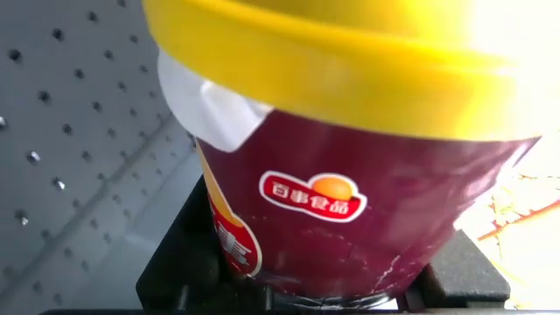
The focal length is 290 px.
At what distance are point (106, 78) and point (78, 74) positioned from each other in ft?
0.061

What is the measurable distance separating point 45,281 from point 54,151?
0.291 ft

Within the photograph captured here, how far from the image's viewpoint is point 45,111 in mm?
165

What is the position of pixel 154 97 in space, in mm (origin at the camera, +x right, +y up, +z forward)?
(-108, 56, 250)

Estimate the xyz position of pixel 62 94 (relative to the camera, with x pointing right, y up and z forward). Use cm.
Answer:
(-13.0, 4.0, 17.2)

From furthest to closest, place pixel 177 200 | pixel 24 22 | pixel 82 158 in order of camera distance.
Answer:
1. pixel 177 200
2. pixel 82 158
3. pixel 24 22

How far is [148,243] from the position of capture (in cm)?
27.3

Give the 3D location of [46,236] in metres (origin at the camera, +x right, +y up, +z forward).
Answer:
(-0.151, -0.049, 0.187)

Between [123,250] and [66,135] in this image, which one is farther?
[123,250]

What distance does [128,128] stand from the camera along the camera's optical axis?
9.07 inches

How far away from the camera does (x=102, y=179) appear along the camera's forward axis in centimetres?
21.9

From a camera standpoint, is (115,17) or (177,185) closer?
(115,17)

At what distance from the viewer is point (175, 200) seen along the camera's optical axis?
0.307m

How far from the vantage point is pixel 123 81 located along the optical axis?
0.212 m

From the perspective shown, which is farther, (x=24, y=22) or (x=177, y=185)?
(x=177, y=185)

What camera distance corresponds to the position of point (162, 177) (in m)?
0.287

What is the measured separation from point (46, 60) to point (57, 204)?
90mm

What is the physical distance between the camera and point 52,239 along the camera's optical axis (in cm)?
19.0

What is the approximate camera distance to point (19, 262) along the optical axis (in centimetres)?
17.4

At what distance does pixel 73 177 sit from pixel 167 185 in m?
0.108

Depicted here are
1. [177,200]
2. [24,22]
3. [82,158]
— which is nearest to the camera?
[24,22]

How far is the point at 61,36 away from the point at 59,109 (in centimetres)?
4.2

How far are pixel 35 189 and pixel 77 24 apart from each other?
10.2cm
